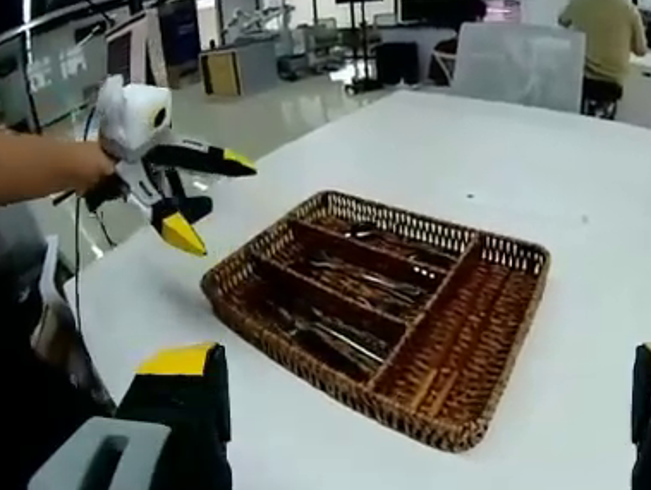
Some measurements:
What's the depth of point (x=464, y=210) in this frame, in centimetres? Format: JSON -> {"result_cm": 54.2}
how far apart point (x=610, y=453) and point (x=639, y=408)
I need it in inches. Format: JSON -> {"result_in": 9.9}
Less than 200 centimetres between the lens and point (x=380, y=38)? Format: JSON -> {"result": false}
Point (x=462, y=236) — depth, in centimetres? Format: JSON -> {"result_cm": 43.4}
